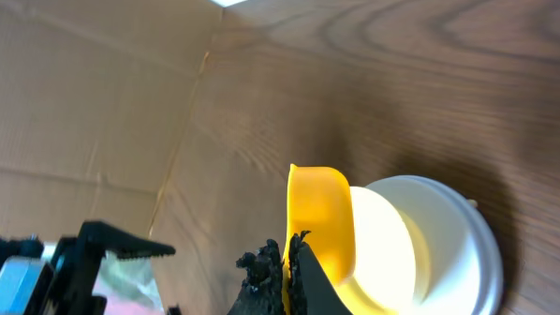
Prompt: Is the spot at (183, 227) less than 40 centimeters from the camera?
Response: no

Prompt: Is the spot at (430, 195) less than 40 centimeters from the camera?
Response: yes

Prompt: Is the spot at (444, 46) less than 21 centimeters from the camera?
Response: no

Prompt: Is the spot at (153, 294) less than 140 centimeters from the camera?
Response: yes

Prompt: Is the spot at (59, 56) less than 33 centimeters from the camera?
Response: no

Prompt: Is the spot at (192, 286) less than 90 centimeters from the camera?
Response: yes

